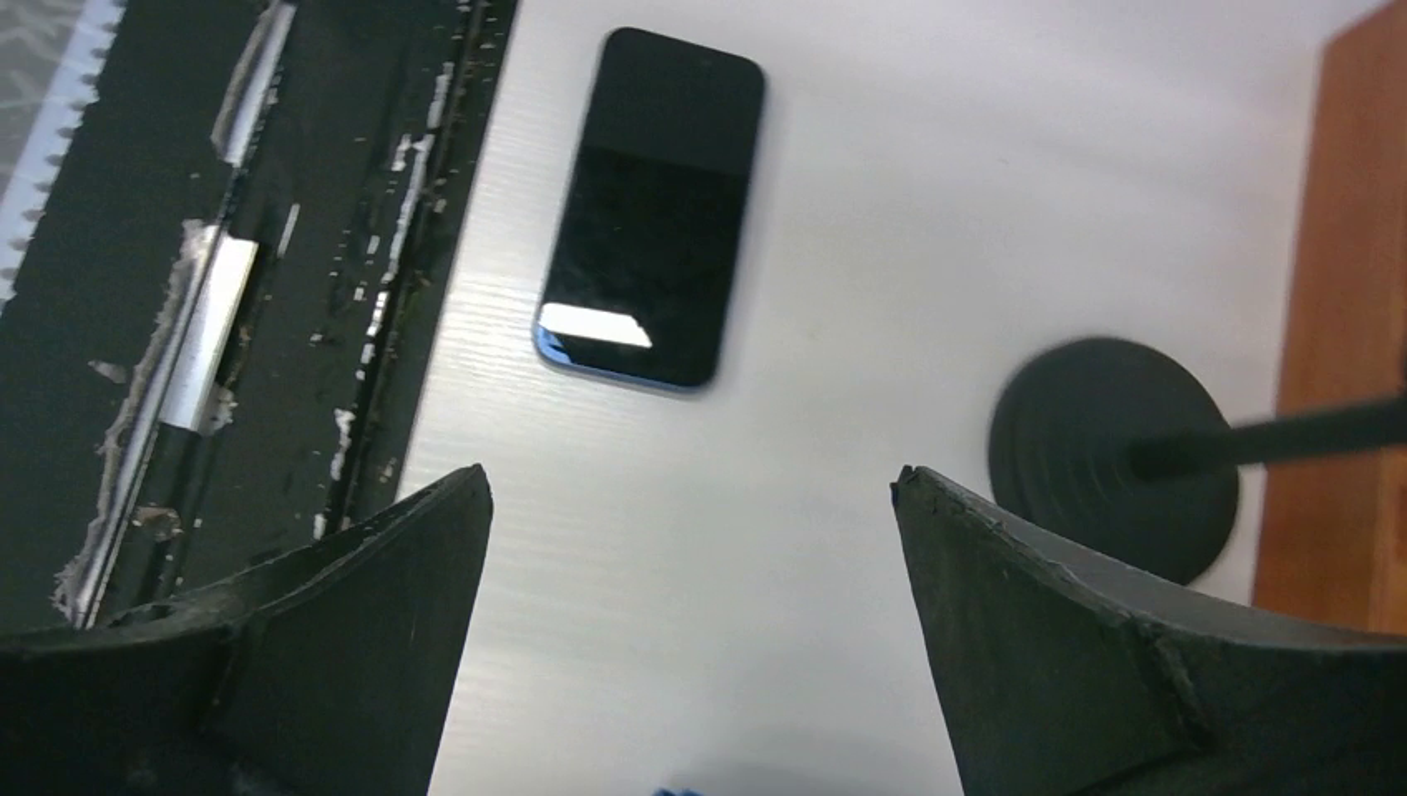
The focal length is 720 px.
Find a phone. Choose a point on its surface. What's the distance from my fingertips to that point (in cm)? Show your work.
Where the fingertips would meet: pixel (692, 481), depth ~ 15.0 cm
Phone: pixel (632, 310), depth ~ 27.3 cm
Forward = object depth - fingertip depth = 27.3 - 15.0 = 12.3 cm
Right of the fingertips ~ -2.4 cm
Down from the fingertips ~ -5.1 cm
Total distance = sqrt(forward**2 + right**2 + down**2) = sqrt(12.3**2 + (-2.4)**2 + (-5.1)**2) = 13.5 cm
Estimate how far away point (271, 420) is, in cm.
24.6
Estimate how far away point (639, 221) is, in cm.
28.0
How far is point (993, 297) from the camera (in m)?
0.313
